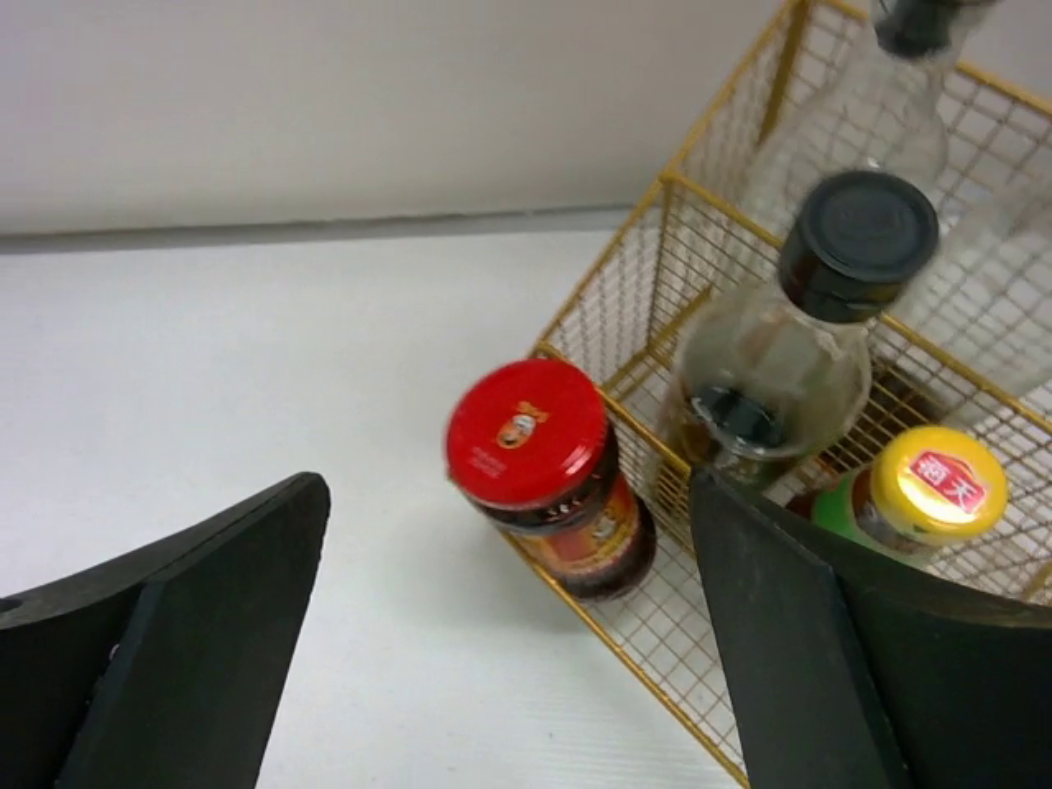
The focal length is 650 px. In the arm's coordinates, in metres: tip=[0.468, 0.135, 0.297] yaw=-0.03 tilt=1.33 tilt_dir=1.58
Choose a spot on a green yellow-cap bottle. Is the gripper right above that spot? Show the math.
Green yellow-cap bottle: at (927, 485)
Where the gripper would land: (572, 605)
Error right in the picture ≈ 0.110 m
Error up in the picture ≈ 0.007 m
Picture right, in the arm's axes = (cos(yaw), sin(yaw)) = (cos(-0.03), sin(-0.03)) = (1.000, -0.030)
Picture up, in the arm's axes = (-sin(yaw), cos(yaw)) = (0.030, 1.000)
Move = error right · picture right + error up · picture up = 0.110 · (1.000, -0.030) + 0.007 · (0.030, 1.000) = (0.110, 0.004) m
New position = tip + move = (0.468, 0.135) + (0.110, 0.004) = (0.578, 0.139) m
Distance to move = √(0.110² + 0.004²) = 0.110 m
Lined up (within 0.02 m)? 0.110 ≥ 0.02, so no
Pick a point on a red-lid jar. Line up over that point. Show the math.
Red-lid jar: at (539, 469)
Where the gripper would land: (572, 605)
Error right in the picture ≈ -0.003 m
Error up in the picture ≈ 0.033 m
Picture right, in the arm's axes = (cos(yaw), sin(yaw)) = (cos(-0.03), sin(-0.03)) = (1.000, -0.030)
Picture up, in the arm's axes = (-sin(yaw), cos(yaw)) = (0.030, 1.000)
Move = error right · picture right + error up · picture up = -0.003 · (1.000, -0.030) + 0.033 · (0.030, 1.000) = (-0.002, 0.033) m
New position = tip + move = (0.468, 0.135) + (-0.002, 0.033) = (0.466, 0.168) m
Distance to move = √((-0.002)² + 0.033²) = 0.033 m
Already lined up (within 0.02 m)? 0.033 ≥ 0.02, so no
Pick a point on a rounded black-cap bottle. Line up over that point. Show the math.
Rounded black-cap bottle: at (821, 311)
Where the gripper would land: (572, 605)
Error right in the picture ≈ 0.076 m
Error up in the picture ≈ 0.038 m
Picture right, in the arm's axes = (cos(yaw), sin(yaw)) = (cos(-0.03), sin(-0.03)) = (1.000, -0.030)
Picture up, in the arm's axes = (-sin(yaw), cos(yaw)) = (0.030, 1.000)
Move = error right · picture right + error up · picture up = 0.076 · (1.000, -0.030) + 0.038 · (0.030, 1.000) = (0.077, 0.036) m
New position = tip + move = (0.468, 0.135) + (0.077, 0.036) = (0.545, 0.171) m
Distance to move = √(0.077² + 0.036²) = 0.085 m
Already lined up (within 0.02 m)? 0.085 ≥ 0.02, so no
